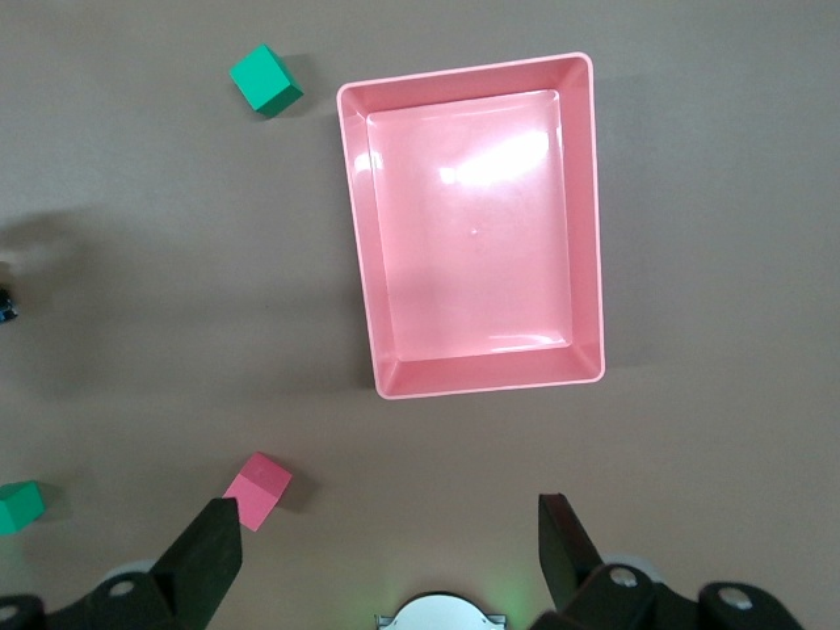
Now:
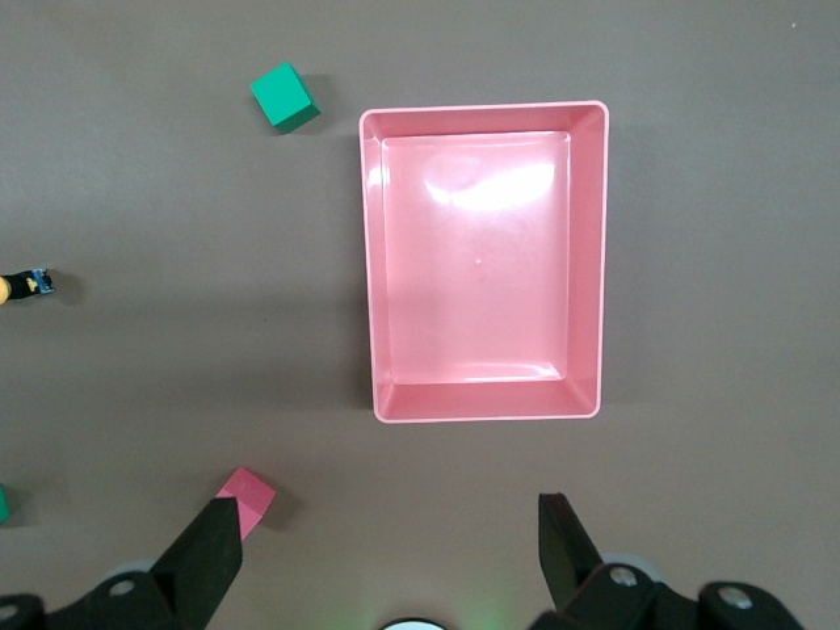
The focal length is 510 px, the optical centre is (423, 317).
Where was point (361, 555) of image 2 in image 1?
[381, 533]
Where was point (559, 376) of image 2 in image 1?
[565, 342]
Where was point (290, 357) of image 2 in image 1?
[295, 342]
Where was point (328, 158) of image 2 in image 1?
[315, 138]
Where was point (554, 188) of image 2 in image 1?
[546, 150]
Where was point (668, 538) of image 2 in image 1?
[690, 501]
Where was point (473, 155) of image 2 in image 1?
[460, 123]
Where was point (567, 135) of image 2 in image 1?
[556, 93]
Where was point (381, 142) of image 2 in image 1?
[365, 118]
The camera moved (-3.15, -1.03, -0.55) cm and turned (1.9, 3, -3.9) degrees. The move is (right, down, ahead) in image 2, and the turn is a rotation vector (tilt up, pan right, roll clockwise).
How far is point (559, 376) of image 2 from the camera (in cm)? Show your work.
Match in image 1: (565, 342)
Lens distortion: small
With the camera's turn undone = (565, 342) rotated by (-1.9, -3, 3.9) degrees = (534, 367)
Shift in x = 534 − 559 = -25 px
Pixels from centre = 534 − 423 = 111 px
Depth = (focal length × move right − pixels from centre × move ahead) ÷ shift = (510 × (-3.15) − 111 × (-0.55)) ÷ (-25) = (-1606.5 − (-61.05)) ÷ (-25) = -1545.45 ÷ (-25) = 61.8 cm
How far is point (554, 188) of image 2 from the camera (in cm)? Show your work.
Match in image 1: (546, 150)
Lens distortion: small
With the camera's turn undone = (546, 150) rotated by (-1.9, -3, 3.9) degrees = (527, 178)
Shift in x = 527 − 554 = -27 px
Pixels from centre = 527 − 423 = 104 px
Depth = (focal length × move right − pixels from centre × move ahead) ÷ shift = (510 × (-3.15) − 104 × (-0.55)) ÷ (-27) = (-1606.5 − (-57.2)) ÷ (-27) = -1549.3 ÷ (-27) = 57.4 cm
